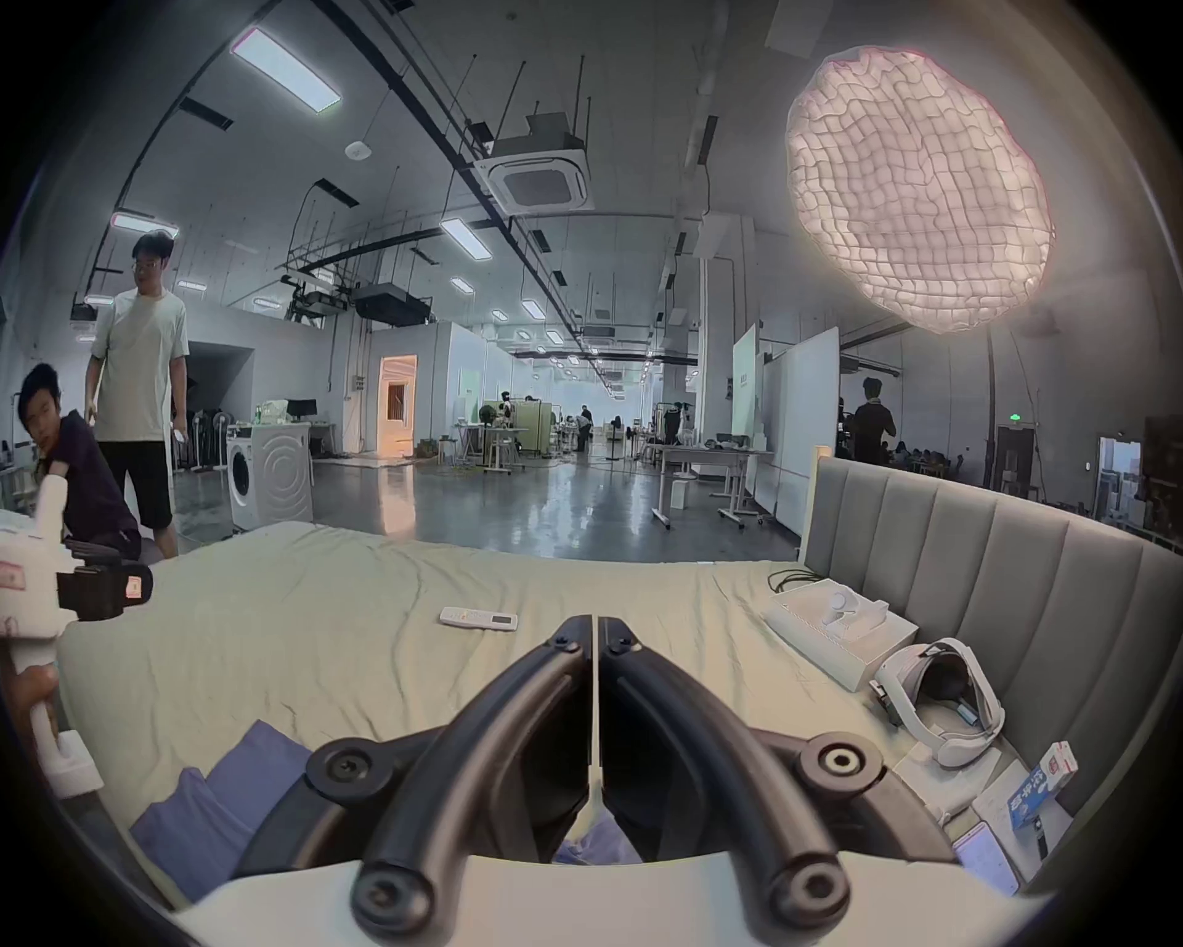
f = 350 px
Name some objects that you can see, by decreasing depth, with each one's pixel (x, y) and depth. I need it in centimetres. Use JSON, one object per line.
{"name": "ceiling air conditioner", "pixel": [389, 304], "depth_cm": 572.9}
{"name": "ceiling air conditioner", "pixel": [314, 304], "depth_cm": 519.1}
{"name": "grey folding table", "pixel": [735, 460], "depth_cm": 335.5}
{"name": "white remote control", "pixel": [455, 616], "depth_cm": 64.5}
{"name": "white open box", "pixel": [852, 664], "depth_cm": 43.1}

